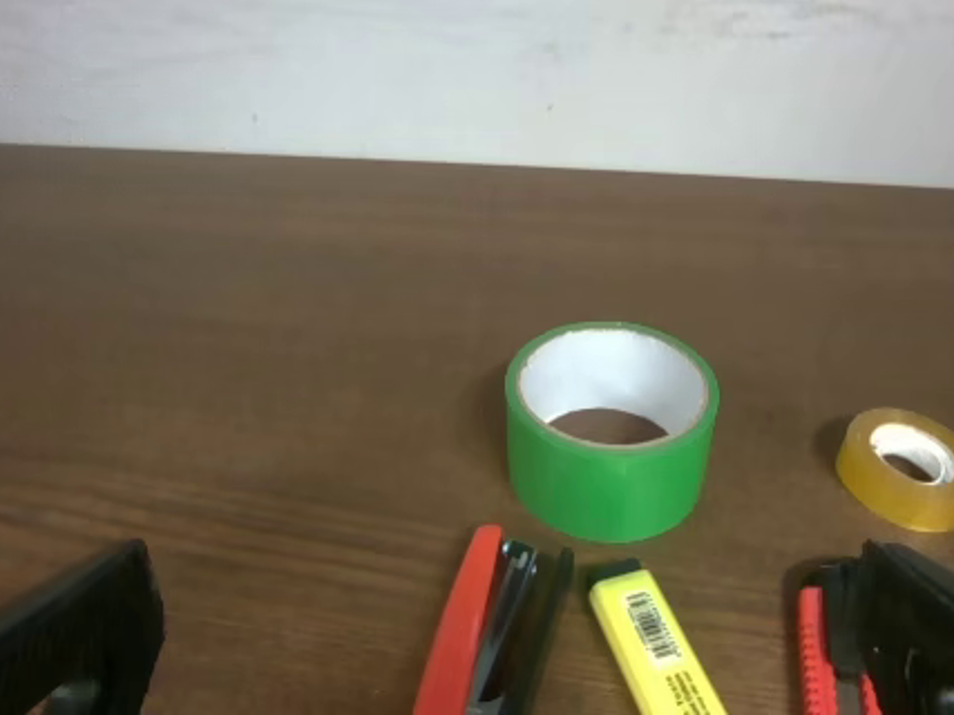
Query: Which of the green-edged tape roll at x=611, y=492 or the yellow tape roll at x=892, y=436 does not have the other one to its left, from the camera's view?
Options: the yellow tape roll | the green-edged tape roll
Result: the green-edged tape roll
Query: Would pushing the yellow tape roll at x=892, y=436 to the right, as seen from the camera, move it toward the green-edged tape roll at x=611, y=492?
Options: yes | no
Result: no
